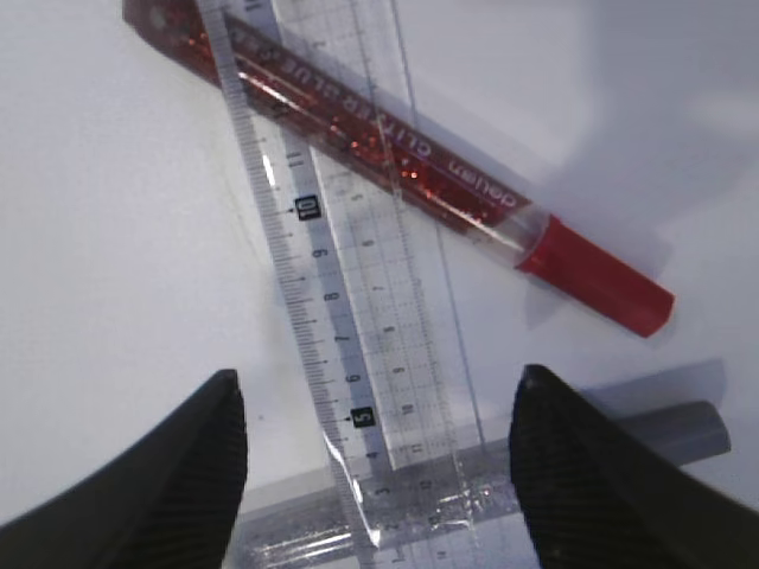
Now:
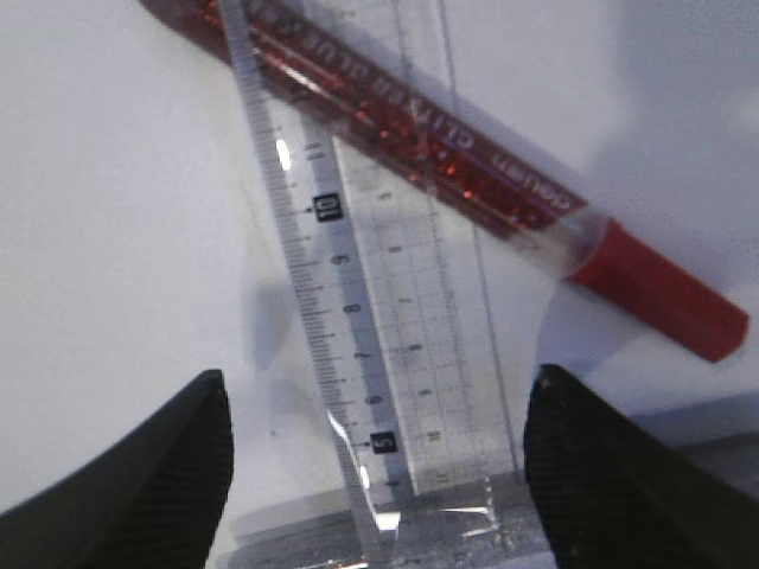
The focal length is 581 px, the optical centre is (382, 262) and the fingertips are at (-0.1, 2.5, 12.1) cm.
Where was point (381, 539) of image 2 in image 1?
[362, 508]
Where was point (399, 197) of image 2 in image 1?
[369, 198]
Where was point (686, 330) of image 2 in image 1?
[620, 310]
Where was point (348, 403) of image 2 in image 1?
[329, 382]
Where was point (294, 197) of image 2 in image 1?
[278, 199]
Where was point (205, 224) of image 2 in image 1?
[195, 226]
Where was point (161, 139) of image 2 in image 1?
[154, 151]
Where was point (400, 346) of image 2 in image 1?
[374, 329]
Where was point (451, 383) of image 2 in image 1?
[421, 361]
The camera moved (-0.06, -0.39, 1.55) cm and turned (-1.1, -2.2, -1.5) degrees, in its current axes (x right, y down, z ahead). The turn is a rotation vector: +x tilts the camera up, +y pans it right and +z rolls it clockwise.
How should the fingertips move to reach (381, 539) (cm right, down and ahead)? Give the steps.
In image 1: (362, 508)
Lens distortion: small
With the camera's turn undone = (362, 508) rotated by (1.1, 2.2, 1.5) degrees = (378, 494)
Parallax in y = 494 - 539 = -45 px
Pixels from centre = 494 - 262 = 232 px
Depth = (focal length × move down - pixels from centre × move ahead) / parallax = (581 × (-0.39) - 232 × 1.55) / (-45) = (-226.59 - 359.6) / (-45) = -586.19 / (-45) = 13.0 cm
Right of the camera = (x - centre x) × depth / focal length = (381 - 382) × 13.0 / 581 = 0.0 cm
Down from the camera = (y - centre y) × depth / focal length = (539 - 262) × 13.0 / 581 = 6.2 cm
From the fingertips = (right, down, depth) - fingertips = (0.0, 6.2, 13.0) - (-0.1, 2.5, 12.1) = (0.1, 3.7, 0.9) cm
Between the fingers? no
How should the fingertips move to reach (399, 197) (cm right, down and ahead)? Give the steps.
In image 1: (369, 198)
Lens distortion: small
With the camera's turn undone = (369, 198) rotated by (1.1, 2.2, 1.5) degrees = (393, 187)
Parallax in y = 187 - 197 = -10 px
Pixels from centre = 187 - 262 = -75 px
Depth = (focal length × move down - pixels from centre × move ahead) / parallax = (581 × (-0.39) - (-75) × 1.55) / (-10) = (-226.59 - (-116.25)) / (-10) = -110.34 / (-10) = 11.0 cm
Right of the camera = (x - centre x) × depth / focal length = (399 - 382) × 11.0 / 581 = 0.3 cm
Down from the camera = (y - centre y) × depth / focal length = (197 - 262) × 11.0 / 581 = -1.2 cm
From the fingertips = (right, down, depth) - fingertips = (0.3, -1.2, 11.0) - (-0.1, 2.5, 12.1) = (0.4, -3.7, -1.1) cm
Between the fingers? no
